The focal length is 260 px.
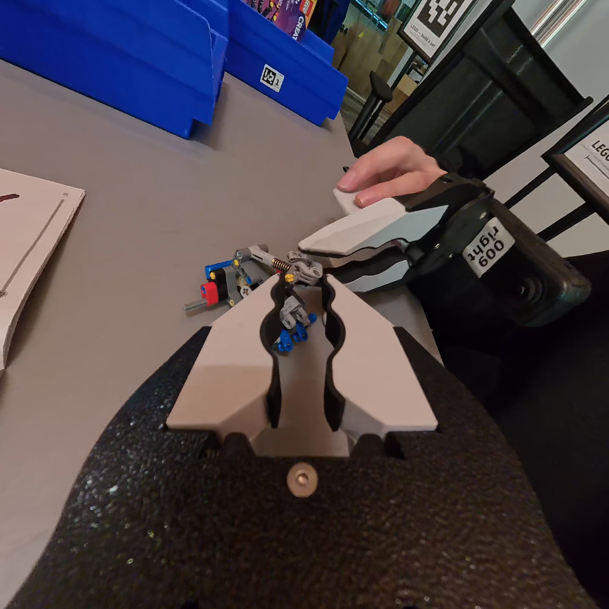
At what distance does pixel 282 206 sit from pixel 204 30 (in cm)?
14.9

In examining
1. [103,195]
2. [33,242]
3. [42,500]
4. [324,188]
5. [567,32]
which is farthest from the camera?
[567,32]

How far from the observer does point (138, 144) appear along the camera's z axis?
23.7 cm

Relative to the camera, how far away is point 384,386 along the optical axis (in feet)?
0.24

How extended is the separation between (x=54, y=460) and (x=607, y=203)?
0.78m

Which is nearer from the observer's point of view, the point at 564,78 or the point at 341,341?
the point at 341,341

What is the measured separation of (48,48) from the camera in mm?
207

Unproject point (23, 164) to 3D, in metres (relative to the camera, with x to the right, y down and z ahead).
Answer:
(-0.192, -0.095, 0.174)

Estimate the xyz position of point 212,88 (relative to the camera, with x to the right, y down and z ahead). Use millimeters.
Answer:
(-84, -197, 233)

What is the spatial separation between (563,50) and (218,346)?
4.05 m

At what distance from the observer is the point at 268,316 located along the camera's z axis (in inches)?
3.98

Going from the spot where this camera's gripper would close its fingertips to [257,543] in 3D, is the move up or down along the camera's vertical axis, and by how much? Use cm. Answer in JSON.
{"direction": "down", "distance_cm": 5.4}

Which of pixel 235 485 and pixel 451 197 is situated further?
pixel 451 197

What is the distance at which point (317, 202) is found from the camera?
0.34 metres

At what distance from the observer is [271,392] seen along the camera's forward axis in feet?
0.24

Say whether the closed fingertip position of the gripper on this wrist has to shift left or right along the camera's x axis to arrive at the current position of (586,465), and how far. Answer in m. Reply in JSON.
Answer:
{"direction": "right", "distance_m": 0.219}

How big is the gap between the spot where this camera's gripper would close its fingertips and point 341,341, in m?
0.07

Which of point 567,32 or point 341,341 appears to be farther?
point 567,32

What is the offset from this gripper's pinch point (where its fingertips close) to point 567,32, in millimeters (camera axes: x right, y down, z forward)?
(2409, -2479, 2187)

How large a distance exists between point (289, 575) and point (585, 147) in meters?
0.75

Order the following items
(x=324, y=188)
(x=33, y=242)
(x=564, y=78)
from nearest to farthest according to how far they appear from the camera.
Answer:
(x=33, y=242)
(x=324, y=188)
(x=564, y=78)

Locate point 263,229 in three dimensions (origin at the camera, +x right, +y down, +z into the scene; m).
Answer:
(-0.041, -0.076, 0.258)

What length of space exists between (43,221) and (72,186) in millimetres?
44

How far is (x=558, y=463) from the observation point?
20.9 centimetres

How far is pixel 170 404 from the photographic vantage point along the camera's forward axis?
68 millimetres

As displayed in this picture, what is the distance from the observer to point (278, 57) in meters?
0.47

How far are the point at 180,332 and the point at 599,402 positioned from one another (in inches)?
12.99
